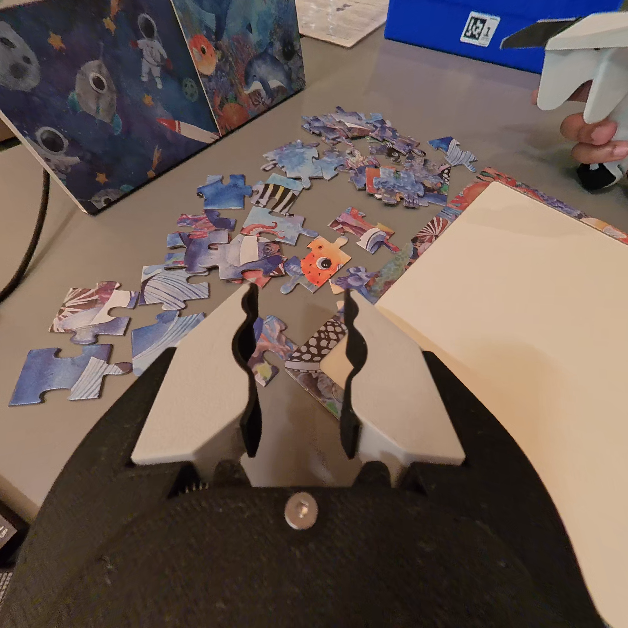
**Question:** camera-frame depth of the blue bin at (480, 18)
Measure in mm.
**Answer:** It's 404 mm away.

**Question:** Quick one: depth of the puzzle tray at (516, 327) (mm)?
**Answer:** 204 mm, roughly.

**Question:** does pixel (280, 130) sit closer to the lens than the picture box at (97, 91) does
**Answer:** no

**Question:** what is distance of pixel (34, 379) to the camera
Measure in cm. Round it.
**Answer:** It's about 16 cm away.

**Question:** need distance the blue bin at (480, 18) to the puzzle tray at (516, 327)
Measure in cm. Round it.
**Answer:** It comes to 47 cm.

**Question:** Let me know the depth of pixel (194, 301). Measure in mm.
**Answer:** Roughly 196 mm from the viewpoint.

